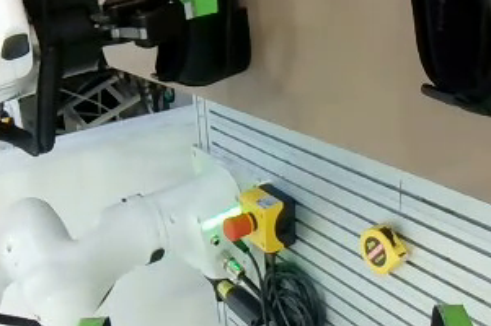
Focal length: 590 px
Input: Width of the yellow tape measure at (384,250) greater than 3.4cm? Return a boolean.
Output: True
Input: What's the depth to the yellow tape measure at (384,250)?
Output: 70.4cm.
